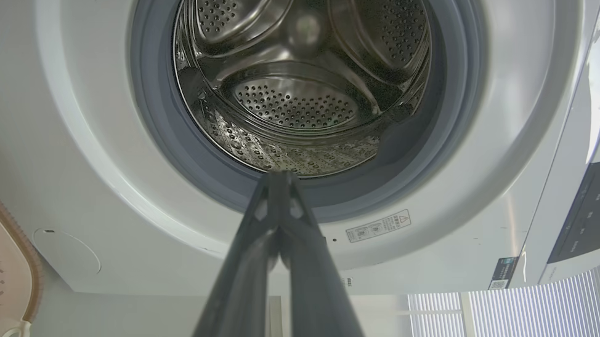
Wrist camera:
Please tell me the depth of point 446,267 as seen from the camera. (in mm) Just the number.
408

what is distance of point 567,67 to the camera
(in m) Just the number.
0.264

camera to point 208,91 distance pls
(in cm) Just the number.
70.3

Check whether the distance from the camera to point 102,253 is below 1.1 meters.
Yes.

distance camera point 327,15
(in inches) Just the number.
23.9

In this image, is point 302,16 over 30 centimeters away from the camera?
Yes.

